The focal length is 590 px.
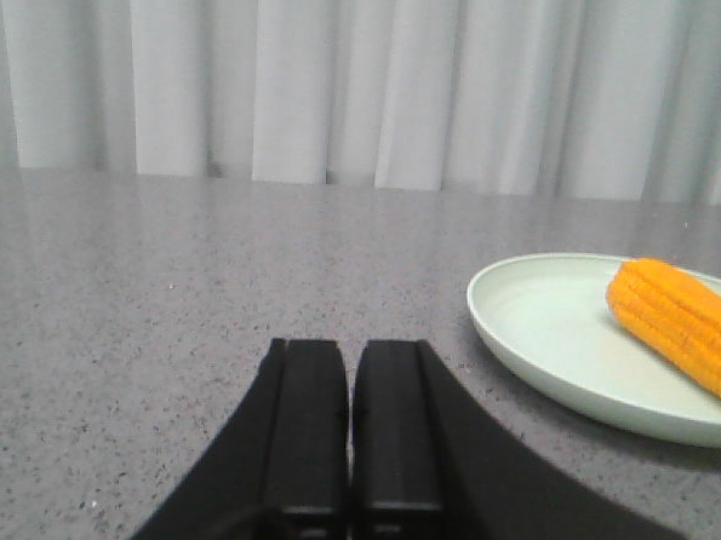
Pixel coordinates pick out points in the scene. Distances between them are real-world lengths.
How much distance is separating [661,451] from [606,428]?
0.93 inches

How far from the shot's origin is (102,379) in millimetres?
299

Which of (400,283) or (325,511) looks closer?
(325,511)

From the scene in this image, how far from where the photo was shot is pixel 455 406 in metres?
0.090

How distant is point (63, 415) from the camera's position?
0.271m

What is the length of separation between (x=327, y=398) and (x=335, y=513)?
0.023 m

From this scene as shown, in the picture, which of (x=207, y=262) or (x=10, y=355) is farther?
(x=207, y=262)

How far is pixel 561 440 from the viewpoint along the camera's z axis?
274 millimetres

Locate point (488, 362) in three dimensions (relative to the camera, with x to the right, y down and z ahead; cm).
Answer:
(7.1, 5.1, 33.3)

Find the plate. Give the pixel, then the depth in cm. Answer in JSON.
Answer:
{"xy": [547, 345], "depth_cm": 34.6}

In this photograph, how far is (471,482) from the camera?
0.234ft

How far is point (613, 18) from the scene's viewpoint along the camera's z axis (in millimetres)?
659

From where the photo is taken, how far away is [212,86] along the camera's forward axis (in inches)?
27.06

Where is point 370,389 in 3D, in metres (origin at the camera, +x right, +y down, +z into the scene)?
(0.002, 0.020, 0.101)

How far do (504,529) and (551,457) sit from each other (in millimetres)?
217

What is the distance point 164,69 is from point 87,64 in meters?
0.097

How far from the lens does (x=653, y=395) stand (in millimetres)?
307

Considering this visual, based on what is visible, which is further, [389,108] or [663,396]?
[389,108]
